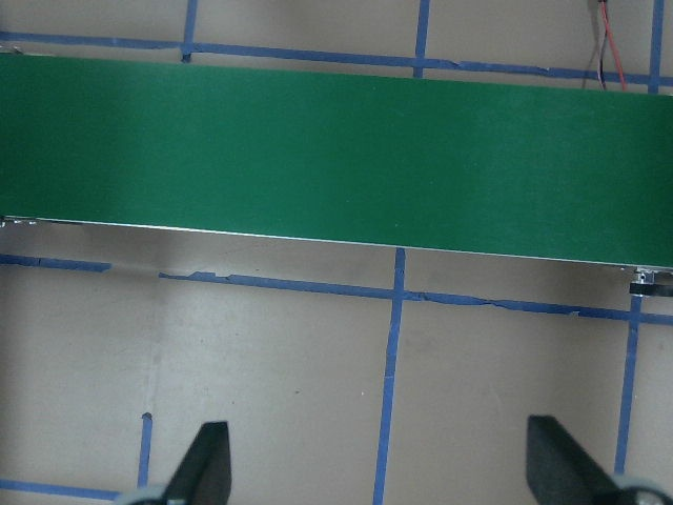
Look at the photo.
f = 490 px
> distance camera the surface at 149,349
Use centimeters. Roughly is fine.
about 51 cm
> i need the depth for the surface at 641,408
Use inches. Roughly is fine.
about 19 in
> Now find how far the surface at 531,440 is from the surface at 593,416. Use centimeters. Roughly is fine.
about 42 cm
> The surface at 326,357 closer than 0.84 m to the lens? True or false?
true
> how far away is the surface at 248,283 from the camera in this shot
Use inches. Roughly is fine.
about 20 in
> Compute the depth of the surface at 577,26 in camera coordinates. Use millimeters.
about 494 mm
